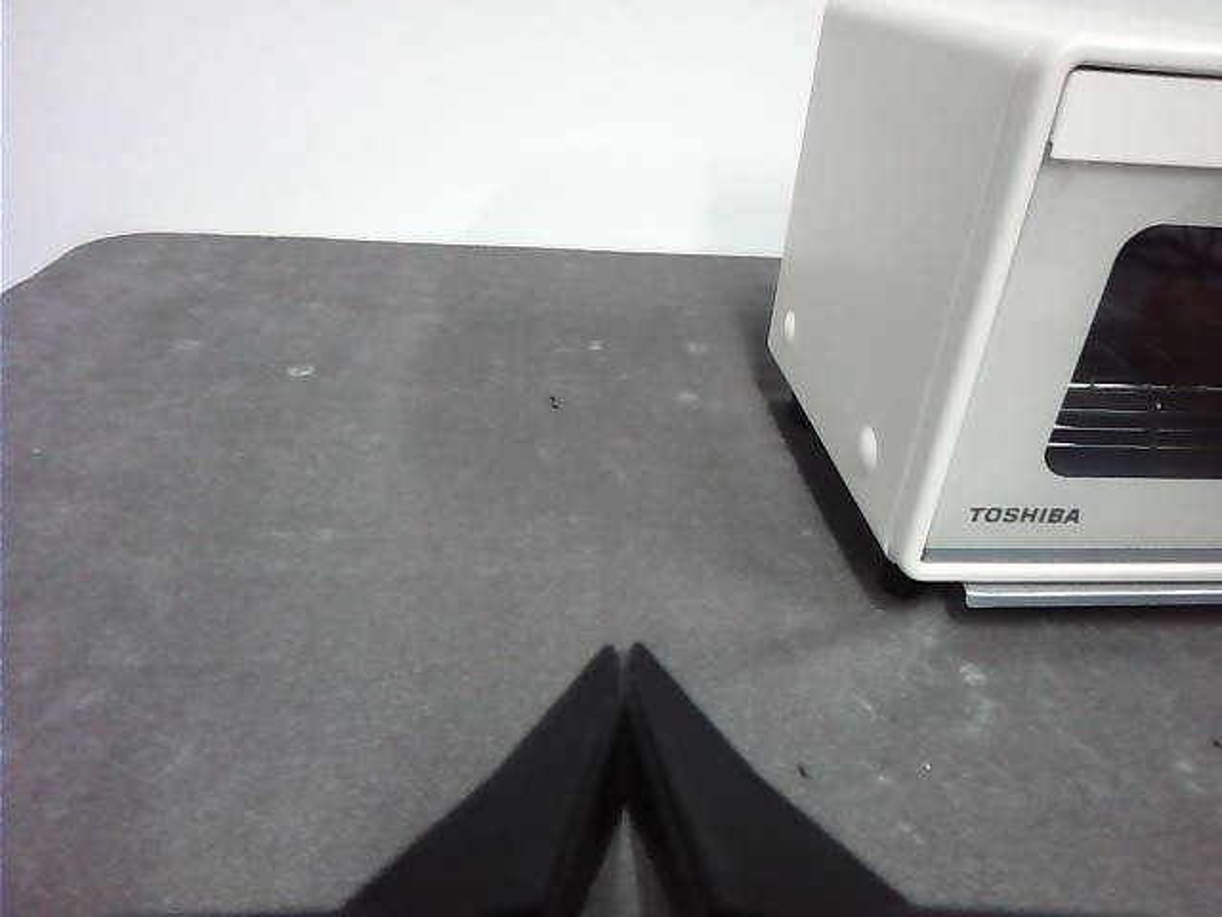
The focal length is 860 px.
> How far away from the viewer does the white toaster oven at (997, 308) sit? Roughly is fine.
Roughly 27 centimeters
